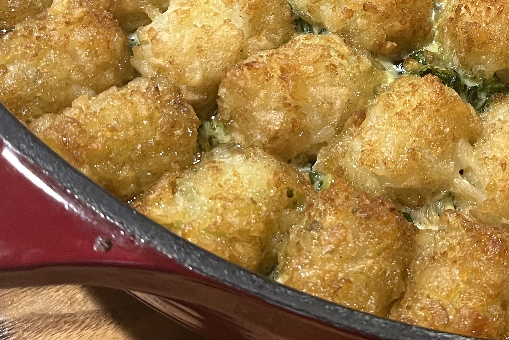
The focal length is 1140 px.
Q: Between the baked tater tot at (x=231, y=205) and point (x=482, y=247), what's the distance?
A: About 1.8 inches.
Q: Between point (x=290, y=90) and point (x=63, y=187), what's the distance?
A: About 1.9 inches.
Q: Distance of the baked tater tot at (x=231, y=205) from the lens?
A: About 7.8 inches.
